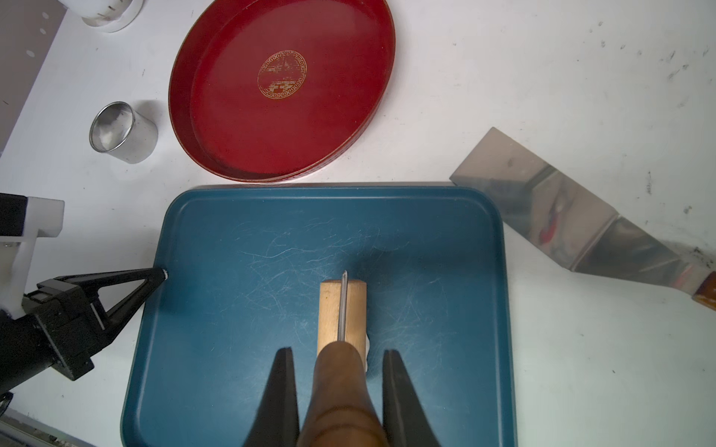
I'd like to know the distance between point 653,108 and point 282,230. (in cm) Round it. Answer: 39 centimeters
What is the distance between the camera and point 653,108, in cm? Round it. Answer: 24 centimeters
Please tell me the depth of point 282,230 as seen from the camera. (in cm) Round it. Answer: 28 centimeters
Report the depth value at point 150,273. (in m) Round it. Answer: 0.28 meters
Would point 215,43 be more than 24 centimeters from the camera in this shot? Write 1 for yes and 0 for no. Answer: 1
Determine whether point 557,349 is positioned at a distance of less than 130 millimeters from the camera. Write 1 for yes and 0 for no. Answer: 0
